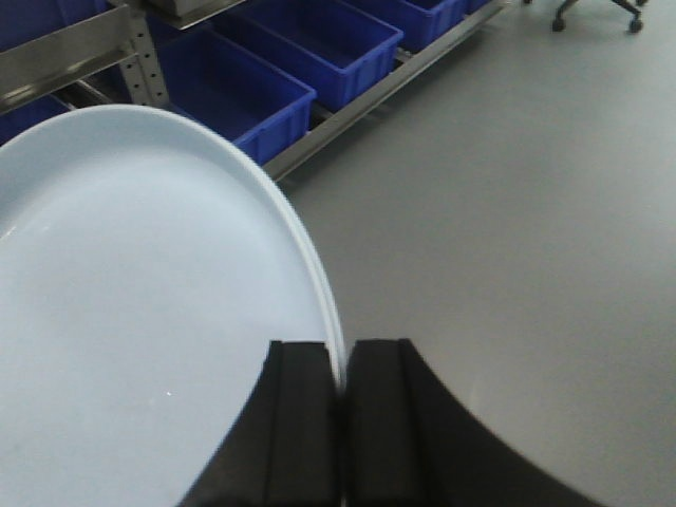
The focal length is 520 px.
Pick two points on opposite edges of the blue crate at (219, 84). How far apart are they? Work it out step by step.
Actual size: about 45.2 cm
Endpoints: (161, 48), (300, 135)
Apparent size = sqrt((300 - 161)^2 + (135 - 48)^2) = 164 px
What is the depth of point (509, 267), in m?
1.497
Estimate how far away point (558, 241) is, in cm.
156.1
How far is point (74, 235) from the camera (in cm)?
20.7
